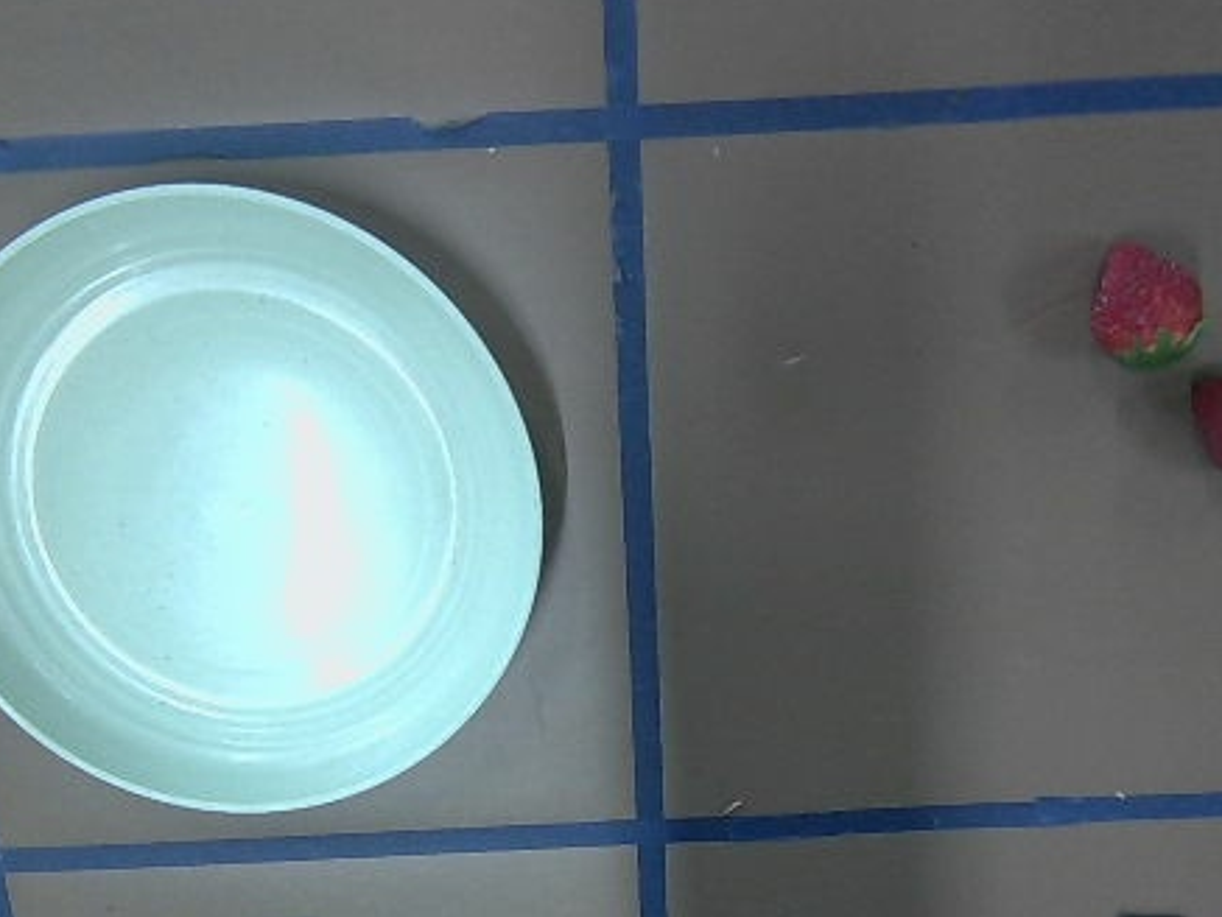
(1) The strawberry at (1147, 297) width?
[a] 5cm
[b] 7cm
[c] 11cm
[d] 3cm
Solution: [d]
